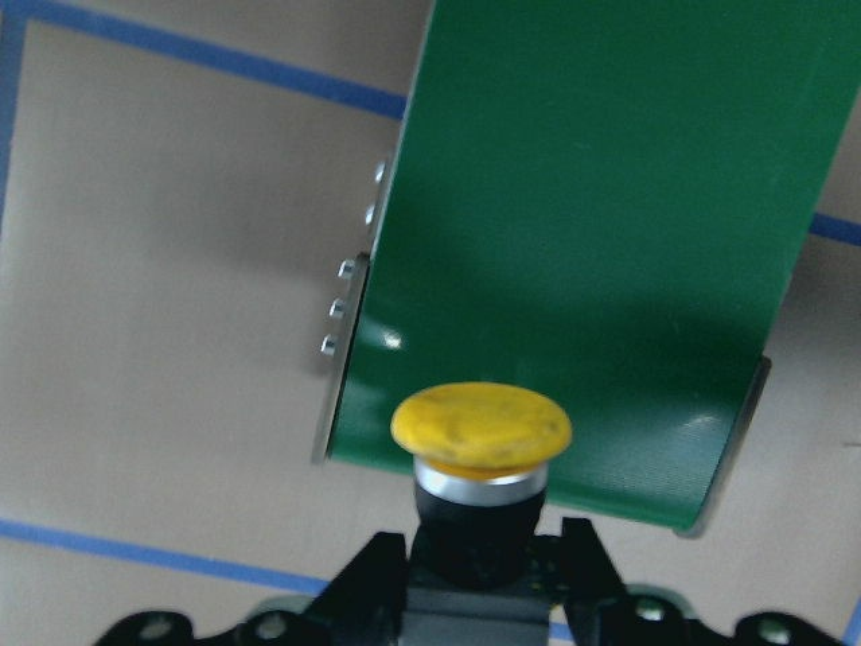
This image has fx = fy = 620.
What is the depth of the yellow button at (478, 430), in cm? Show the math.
True span ~ 4.2 cm
Endpoints: (392, 430), (571, 430)
Apparent span = 571 - 392 = 179 px
Depth = focal length * true span / apparent span = 620 * 4.2 / 179 = 14.5 cm
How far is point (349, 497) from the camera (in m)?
0.314
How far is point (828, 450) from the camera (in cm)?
32.3
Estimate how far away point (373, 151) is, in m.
0.278
